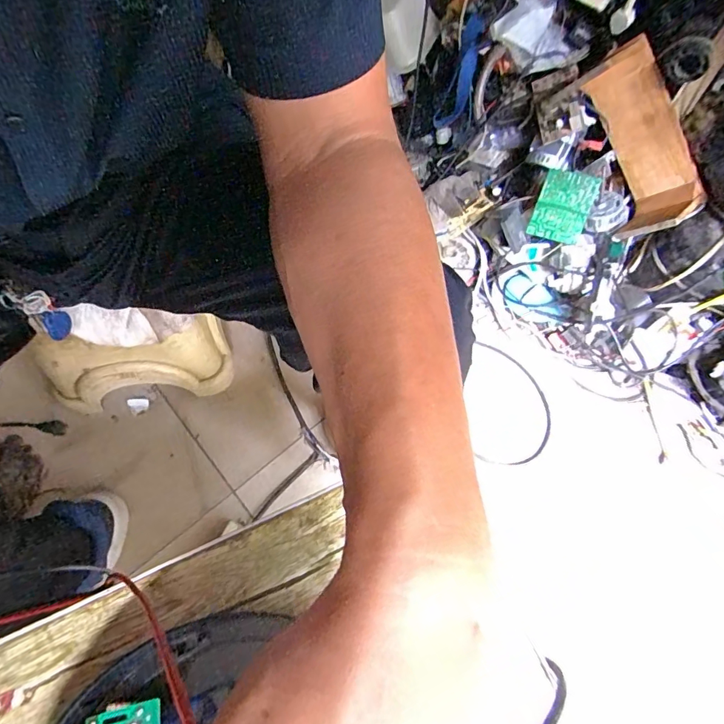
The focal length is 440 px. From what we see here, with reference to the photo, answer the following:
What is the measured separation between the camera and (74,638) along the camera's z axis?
249mm

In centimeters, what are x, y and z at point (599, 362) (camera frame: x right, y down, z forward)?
(46.7, 0.1, 87.0)

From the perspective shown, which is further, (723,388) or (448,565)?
(723,388)

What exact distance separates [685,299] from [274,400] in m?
0.799

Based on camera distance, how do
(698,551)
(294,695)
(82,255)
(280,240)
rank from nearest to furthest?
1. (294,695)
2. (280,240)
3. (82,255)
4. (698,551)

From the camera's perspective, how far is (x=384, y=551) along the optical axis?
120mm

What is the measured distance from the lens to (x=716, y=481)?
802mm

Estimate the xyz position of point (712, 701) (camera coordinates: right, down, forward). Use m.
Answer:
(0.584, 0.566, 0.743)

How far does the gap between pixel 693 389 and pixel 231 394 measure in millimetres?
858

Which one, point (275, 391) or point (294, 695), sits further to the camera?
point (275, 391)

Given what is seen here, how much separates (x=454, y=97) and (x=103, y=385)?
2.686 feet

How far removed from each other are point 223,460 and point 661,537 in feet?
2.617

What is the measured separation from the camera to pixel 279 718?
4.34 inches

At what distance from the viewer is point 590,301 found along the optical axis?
808mm

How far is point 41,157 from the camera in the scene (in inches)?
14.48

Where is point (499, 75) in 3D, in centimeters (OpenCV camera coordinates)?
(25.9, -54.1, 82.4)

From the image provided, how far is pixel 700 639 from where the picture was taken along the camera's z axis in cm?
77.1

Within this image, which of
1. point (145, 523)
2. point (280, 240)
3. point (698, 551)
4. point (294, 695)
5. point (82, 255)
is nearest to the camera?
point (294, 695)

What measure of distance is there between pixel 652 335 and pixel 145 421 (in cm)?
94.9

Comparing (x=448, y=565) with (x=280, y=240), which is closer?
(x=448, y=565)

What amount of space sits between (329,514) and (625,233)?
857mm

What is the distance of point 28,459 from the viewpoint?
72.7 cm

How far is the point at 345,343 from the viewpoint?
0.180m
